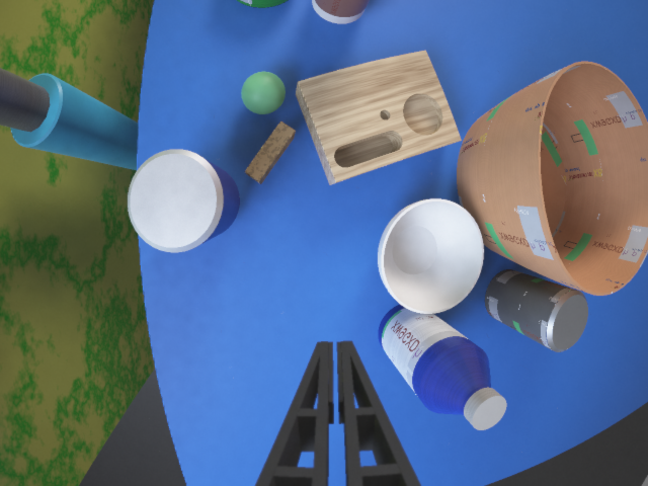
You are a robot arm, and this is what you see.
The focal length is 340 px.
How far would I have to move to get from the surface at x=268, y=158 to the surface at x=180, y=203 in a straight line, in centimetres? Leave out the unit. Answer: 10
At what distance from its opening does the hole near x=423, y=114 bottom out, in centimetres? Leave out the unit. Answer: 1
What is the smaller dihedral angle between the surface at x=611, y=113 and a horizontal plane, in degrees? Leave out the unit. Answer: 86
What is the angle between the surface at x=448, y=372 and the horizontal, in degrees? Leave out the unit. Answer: 59
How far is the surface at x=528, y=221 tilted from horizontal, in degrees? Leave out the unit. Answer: 87
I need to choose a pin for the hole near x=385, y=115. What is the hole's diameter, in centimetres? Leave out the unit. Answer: 1
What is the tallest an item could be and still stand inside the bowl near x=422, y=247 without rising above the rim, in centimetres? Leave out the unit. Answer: 5
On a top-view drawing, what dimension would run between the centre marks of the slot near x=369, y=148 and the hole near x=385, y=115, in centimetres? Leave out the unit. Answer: 4
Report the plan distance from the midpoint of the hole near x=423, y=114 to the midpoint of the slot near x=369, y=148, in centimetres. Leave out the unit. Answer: 7
